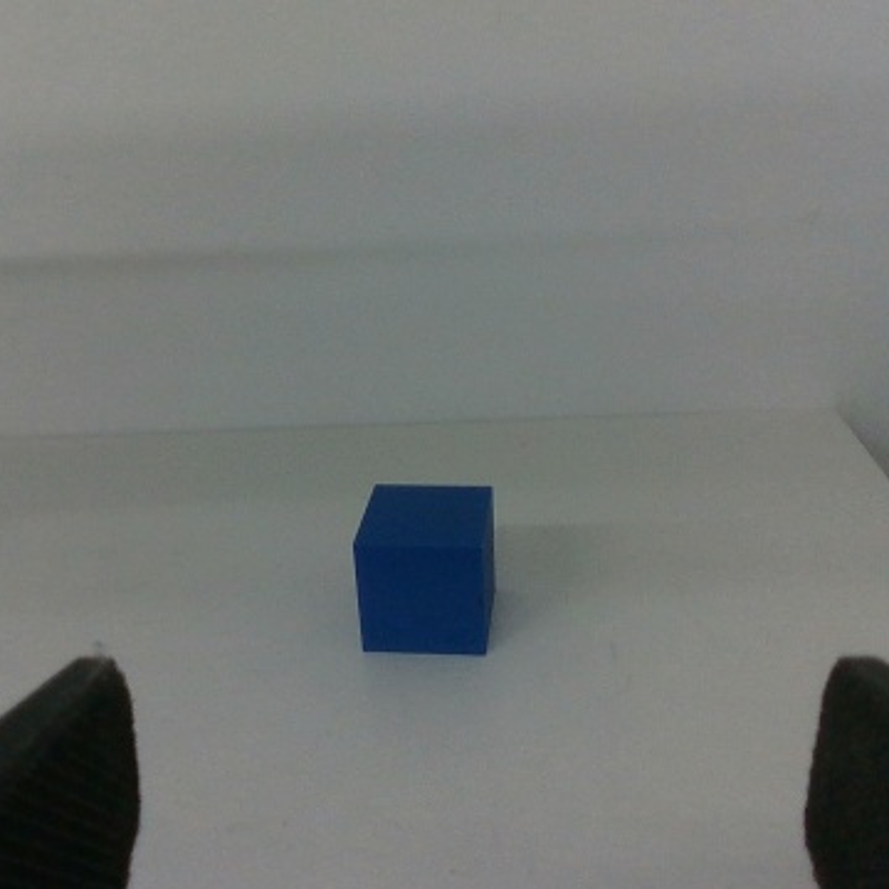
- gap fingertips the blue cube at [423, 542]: 30.5 centimeters
